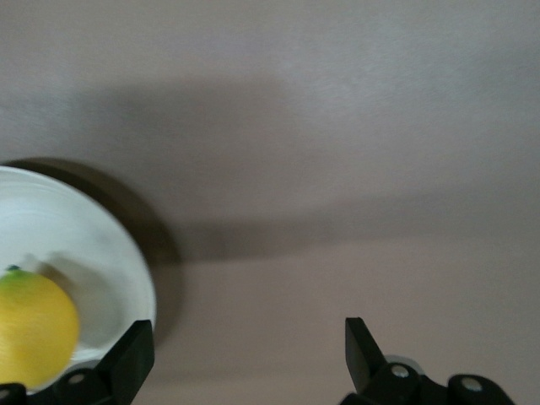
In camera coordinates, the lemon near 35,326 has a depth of eight inches.
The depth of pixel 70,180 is ten inches.
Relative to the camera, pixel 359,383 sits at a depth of five inches.
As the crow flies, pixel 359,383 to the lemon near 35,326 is eight inches.
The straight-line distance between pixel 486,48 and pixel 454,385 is nine inches.
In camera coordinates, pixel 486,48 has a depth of nine inches.
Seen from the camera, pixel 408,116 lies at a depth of nine inches.
